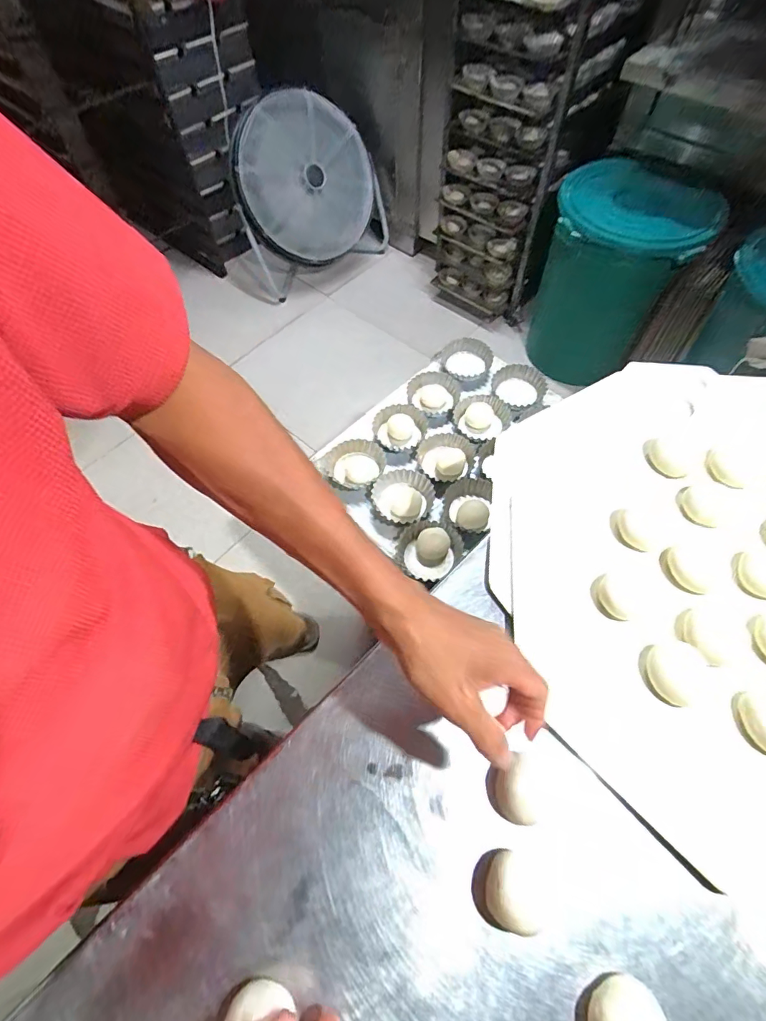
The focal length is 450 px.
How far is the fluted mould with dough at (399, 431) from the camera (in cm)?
80.5
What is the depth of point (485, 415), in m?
0.797
